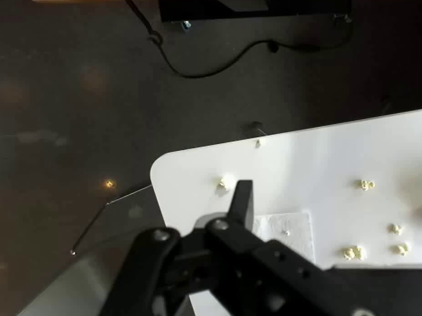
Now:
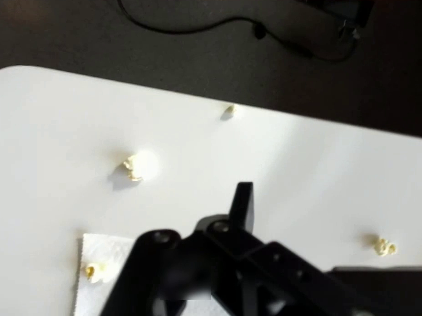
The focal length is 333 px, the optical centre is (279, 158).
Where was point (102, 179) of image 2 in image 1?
[213, 193]
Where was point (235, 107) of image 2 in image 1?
[260, 139]
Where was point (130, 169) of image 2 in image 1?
[223, 185]
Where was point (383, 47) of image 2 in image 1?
[376, 18]
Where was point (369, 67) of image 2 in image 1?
[370, 38]
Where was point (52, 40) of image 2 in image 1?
[139, 110]
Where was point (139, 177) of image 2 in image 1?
[228, 188]
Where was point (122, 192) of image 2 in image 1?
[223, 197]
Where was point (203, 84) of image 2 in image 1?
[247, 101]
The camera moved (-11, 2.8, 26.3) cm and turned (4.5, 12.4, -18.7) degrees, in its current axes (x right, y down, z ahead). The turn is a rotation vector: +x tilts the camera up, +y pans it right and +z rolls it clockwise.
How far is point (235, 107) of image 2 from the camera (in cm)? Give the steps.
In image 1: (260, 139)
Lens distortion: small
Corrected for the turn = (260, 139) rotated by (-4.5, -12.4, 18.7) degrees = (190, 147)
Parallax in x = 190 - 235 = -45 px
Pixels from centre = 190 - 279 = -89 px
Depth = (focal length × move right - pixels from centre × move ahead) / parallax = (333 × (-11) - (-89) × 26.3) / (-45) = (-3663 - (-2340.7)) / (-45) = -1322.3 / (-45) = 29.4 cm
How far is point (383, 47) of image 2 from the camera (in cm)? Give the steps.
In image 1: (376, 18)
Lens distortion: small
Corrected for the turn = (376, 18) rotated by (-4.5, -12.4, 18.7) degrees = (333, 78)
Parallax in x = 333 - 383 = -50 px
Pixels from centre = 333 - 279 = 54 px
Depth = (focal length × move right - pixels from centre × move ahead) / parallax = (333 × (-11) - 54 × 26.3) / (-50) = (-3663 - 1420.2) / (-50) = -5083.2 / (-50) = 101.7 cm
